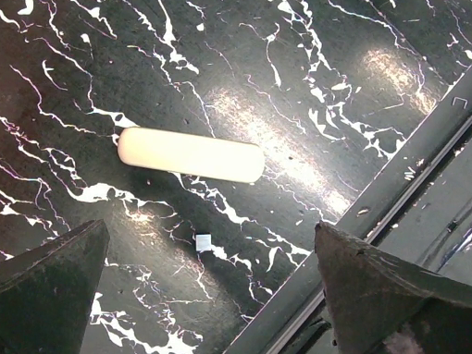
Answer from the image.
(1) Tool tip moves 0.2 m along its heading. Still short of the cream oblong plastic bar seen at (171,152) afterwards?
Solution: No
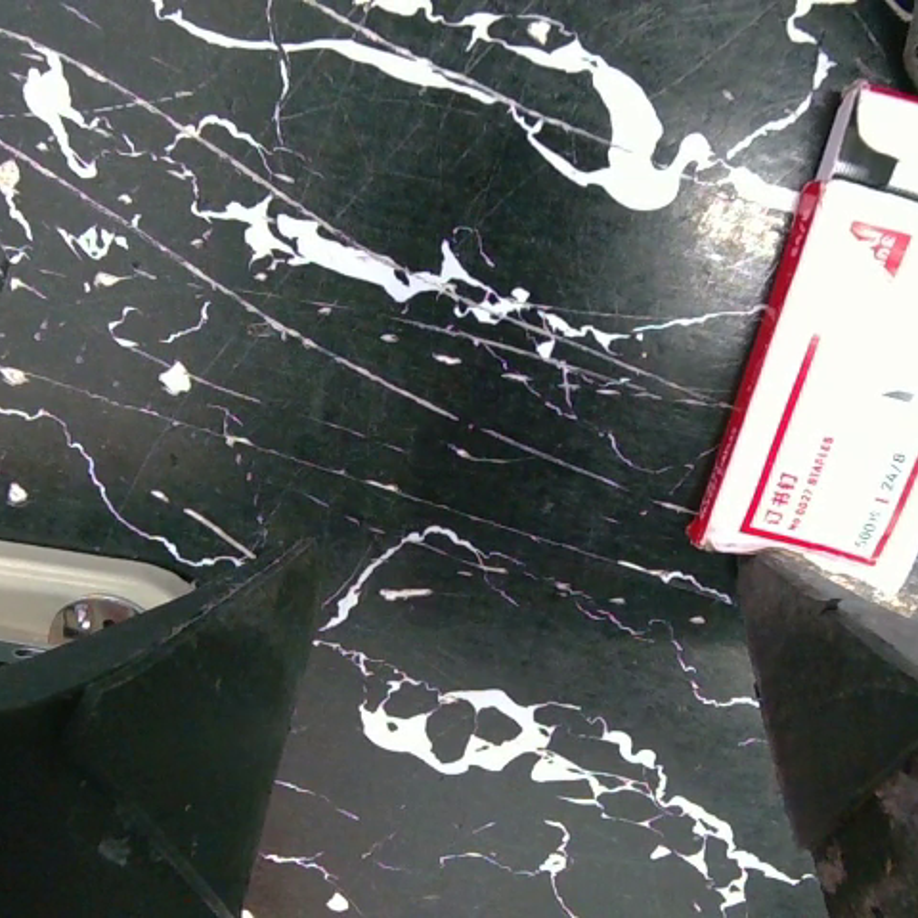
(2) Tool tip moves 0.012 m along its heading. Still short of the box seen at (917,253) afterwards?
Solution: Yes
